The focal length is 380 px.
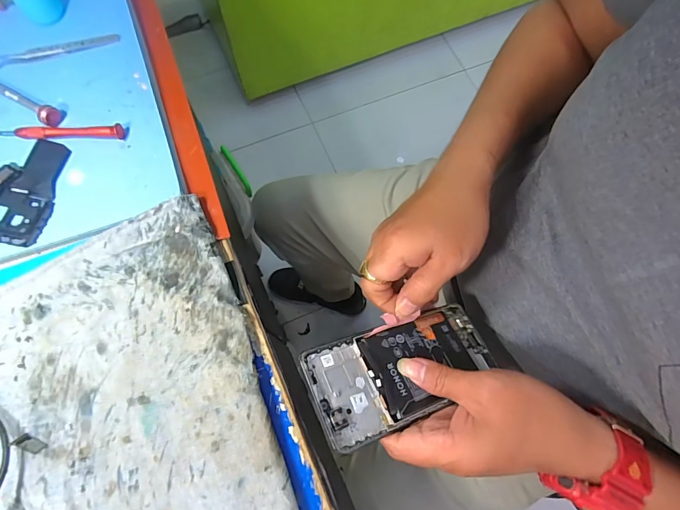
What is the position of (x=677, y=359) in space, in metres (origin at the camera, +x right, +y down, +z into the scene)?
(0.209, 0.065, 0.236)

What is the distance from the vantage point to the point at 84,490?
259 millimetres

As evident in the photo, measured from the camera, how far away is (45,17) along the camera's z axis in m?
0.365

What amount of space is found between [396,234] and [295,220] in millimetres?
342

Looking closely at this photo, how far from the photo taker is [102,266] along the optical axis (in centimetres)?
30.3

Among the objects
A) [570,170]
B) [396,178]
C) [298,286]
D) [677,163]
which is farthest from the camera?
[298,286]

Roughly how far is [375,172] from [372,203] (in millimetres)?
56

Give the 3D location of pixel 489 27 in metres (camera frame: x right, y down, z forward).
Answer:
(0.592, -0.901, 1.507)

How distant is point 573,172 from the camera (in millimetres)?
286

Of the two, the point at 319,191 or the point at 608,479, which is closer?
the point at 608,479

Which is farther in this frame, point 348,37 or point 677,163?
point 348,37

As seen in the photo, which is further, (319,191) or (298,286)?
(298,286)

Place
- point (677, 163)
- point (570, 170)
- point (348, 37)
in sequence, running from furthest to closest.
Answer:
1. point (348, 37)
2. point (570, 170)
3. point (677, 163)

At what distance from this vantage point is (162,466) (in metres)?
0.267

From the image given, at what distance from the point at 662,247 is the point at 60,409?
0.426 meters

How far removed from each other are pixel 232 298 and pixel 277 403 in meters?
0.090

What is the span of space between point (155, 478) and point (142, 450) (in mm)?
21

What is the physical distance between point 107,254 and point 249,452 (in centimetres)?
19.2

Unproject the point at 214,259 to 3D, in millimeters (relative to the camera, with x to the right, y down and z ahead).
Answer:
(-103, 4, 310)

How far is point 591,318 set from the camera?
0.955ft

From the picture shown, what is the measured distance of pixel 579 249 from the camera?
0.306 meters

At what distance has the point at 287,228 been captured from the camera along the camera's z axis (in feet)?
2.020

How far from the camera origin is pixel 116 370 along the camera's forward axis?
284 mm
